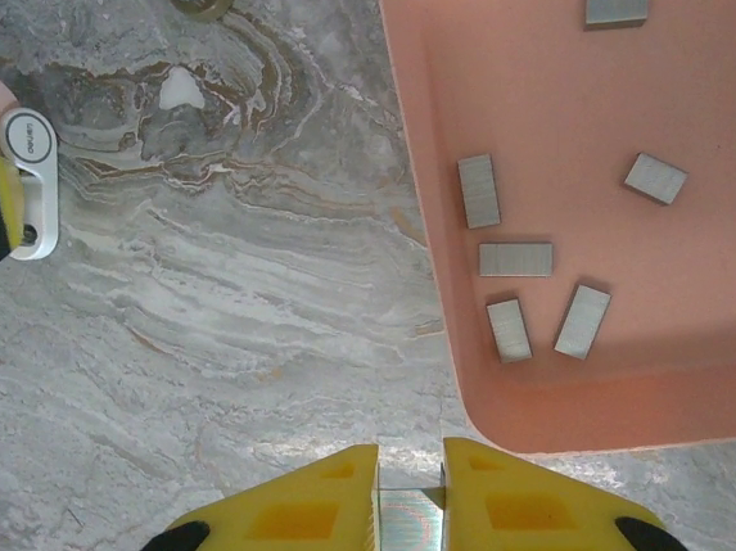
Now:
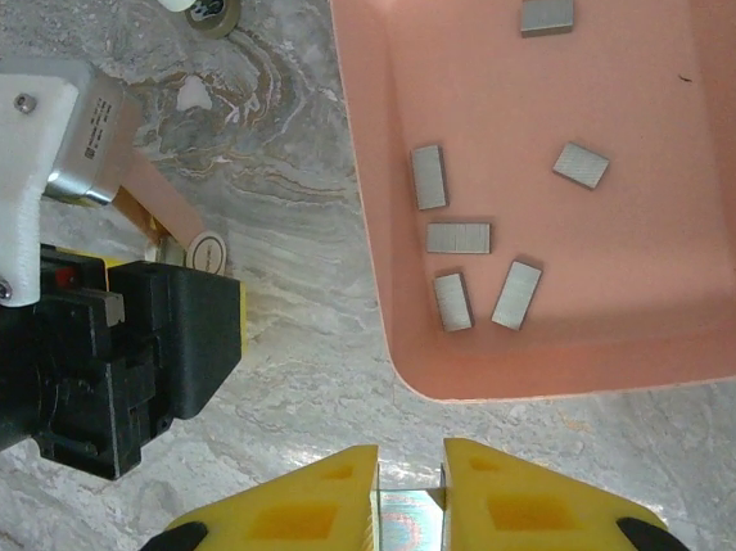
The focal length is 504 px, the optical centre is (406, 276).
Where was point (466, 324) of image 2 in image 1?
[526, 354]
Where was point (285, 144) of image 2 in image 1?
[300, 151]
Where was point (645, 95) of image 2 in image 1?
[723, 100]
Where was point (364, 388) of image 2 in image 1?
[405, 424]
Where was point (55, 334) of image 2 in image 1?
moved
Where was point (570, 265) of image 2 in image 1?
[639, 286]
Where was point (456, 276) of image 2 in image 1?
[513, 303]
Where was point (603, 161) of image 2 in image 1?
[680, 174]
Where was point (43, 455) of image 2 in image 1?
moved
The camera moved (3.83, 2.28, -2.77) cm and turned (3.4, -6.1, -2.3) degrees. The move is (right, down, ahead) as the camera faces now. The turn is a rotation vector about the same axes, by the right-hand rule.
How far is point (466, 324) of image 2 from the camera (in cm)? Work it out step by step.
In image 1: (526, 354)
Lens distortion: small
With the camera's turn undone = (526, 354) rotated by (-3.4, 6.1, 2.3) degrees = (582, 394)
Shift in x = 582 - 466 = 116 px
Pixels from centre = 582 - 406 = 176 px
Depth = (focal length * move right - pixels from centre * move ahead) / shift = (504 * 3.83 - 176 * (-2.77)) / 116 = (1930.32 - (-487.52)) / 116 = 2417.84 / 116 = 20.8 cm
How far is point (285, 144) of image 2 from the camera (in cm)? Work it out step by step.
In image 1: (300, 151)
Lens distortion: small
With the camera's turn undone = (300, 151) rotated by (-3.4, 6.1, 2.3) degrees = (360, 181)
Shift in x = 360 - 285 = 75 px
Pixels from centre = 360 - 406 = -46 px
Depth = (focal length * move right - pixels from centre * move ahead) / shift = (504 * 3.83 - (-46) * (-2.77)) / 75 = (1930.32 - 127.42) / 75 = 1802.9 / 75 = 24.0 cm
